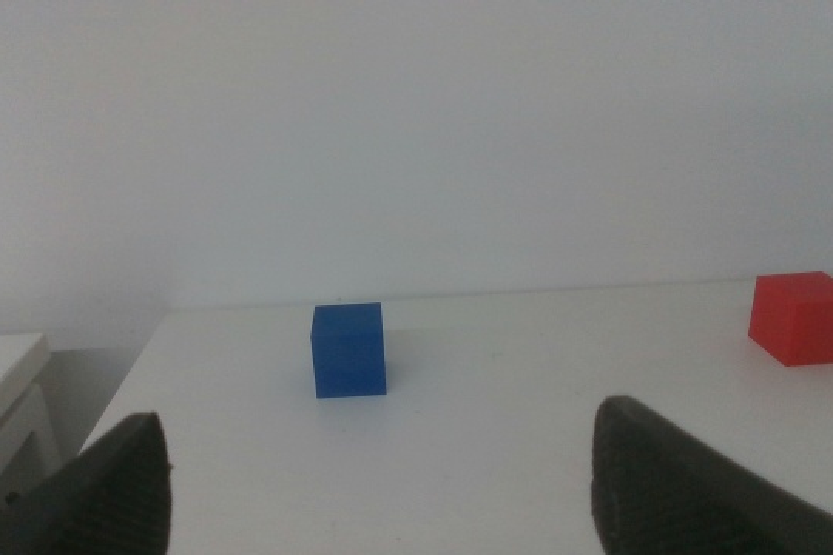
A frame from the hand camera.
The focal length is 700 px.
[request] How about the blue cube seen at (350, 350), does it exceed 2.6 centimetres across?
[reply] yes
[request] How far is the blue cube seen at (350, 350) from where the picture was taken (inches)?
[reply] 19.4 inches
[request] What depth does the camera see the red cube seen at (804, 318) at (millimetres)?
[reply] 482 millimetres
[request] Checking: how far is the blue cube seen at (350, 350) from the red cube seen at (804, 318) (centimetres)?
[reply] 31.2 centimetres
